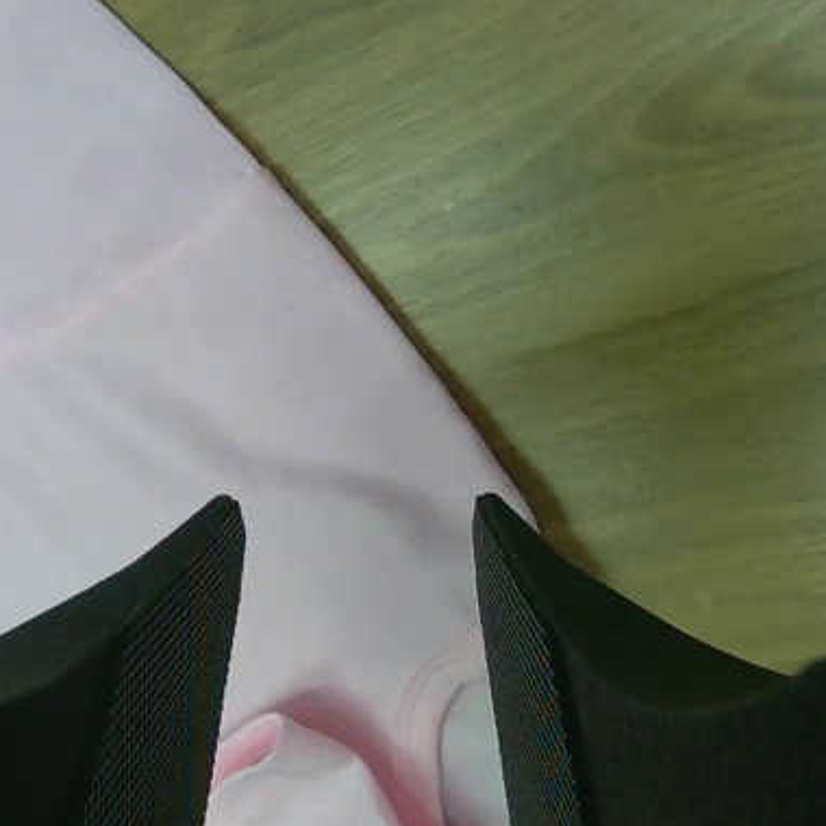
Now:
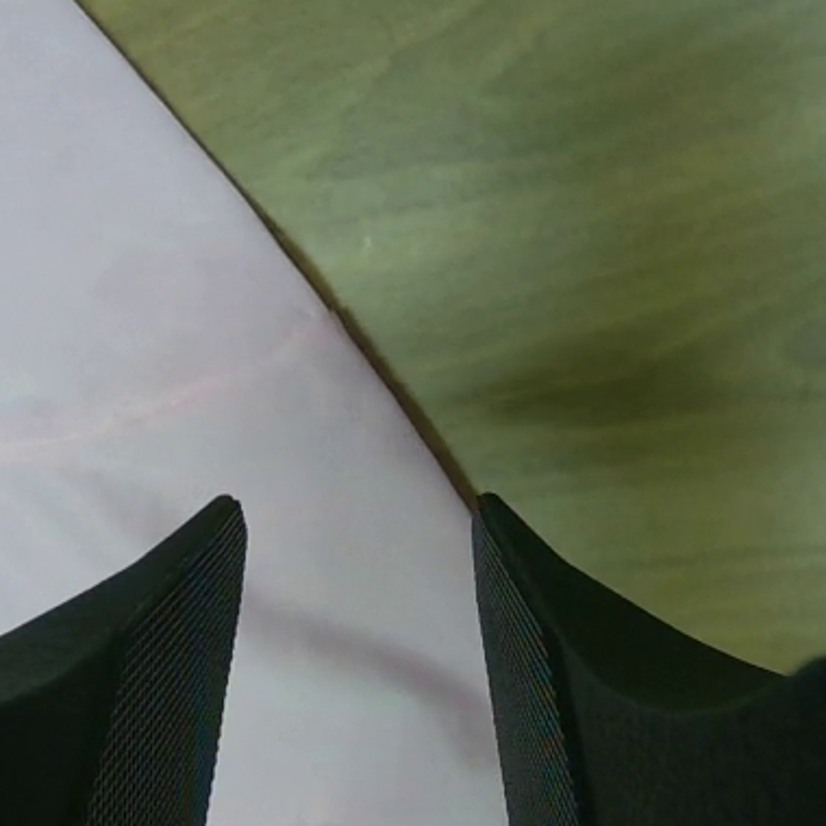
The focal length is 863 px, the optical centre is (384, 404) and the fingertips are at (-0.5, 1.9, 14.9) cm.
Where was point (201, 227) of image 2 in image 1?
[149, 112]
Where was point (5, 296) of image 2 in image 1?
out of view
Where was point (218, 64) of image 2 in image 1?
out of view
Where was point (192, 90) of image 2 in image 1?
out of view
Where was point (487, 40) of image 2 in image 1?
out of view
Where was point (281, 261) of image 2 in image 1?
[216, 129]
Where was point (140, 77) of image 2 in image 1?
out of view
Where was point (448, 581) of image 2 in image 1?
[393, 400]
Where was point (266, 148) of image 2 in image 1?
[189, 32]
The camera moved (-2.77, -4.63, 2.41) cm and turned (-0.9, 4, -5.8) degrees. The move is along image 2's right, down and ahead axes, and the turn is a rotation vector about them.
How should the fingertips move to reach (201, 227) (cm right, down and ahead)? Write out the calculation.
Same point in image 1: (149, 112)
Lens distortion: small
With the camera's turn undone = (149, 112) rotated by (0.9, -4, 5.8) degrees = (114, 65)
Shift in y = 65 - 227 = -162 px
Pixels from centre = 65 - 404 = -339 px
Depth = (focal length * move down - pixels from centre * move ahead) / shift = (863 * (-4.63) - (-339) * 2.41) / (-162) = (-3995.69 - (-816.99)) / (-162) = -3178.7 / (-162) = 19.6 cm
Right of the camera = (x - centre x) * depth / focal length = (201 - 384) * 19.6 / 863 = -4.2 cm
Down from the camera = (y - centre y) * depth / focal length = (227 - 404) * 19.6 / 863 = -4.0 cm
From the fingertips = (right, down, depth) - fingertips = (-4.2, -4.0, 19.6) - (-0.5, 1.9, 14.9) = (-3.7, -5.9, 4.7) cm
Between the fingers? no
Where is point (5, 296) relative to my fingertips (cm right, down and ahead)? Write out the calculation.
Same point in image 1: out of view, so can't triangulate
Estimated depth ≈ 21.7 cm
Right of the camera = (x - centre x) * depth / focal length = (5 - 384) * 21.7 / 863 = -9.5 cm
Down from the camera = (y - centre y) * depth / focal length = (296 - 404) * 21.7 / 863 = -2.7 cm
From the fingertips = (right, down, depth) - fingertips = (-9.5, -2.7, 21.7) - (-0.5, 1.9, 14.9) = (-9.0, -4.6, 6.8) cm
Between the fingers? no
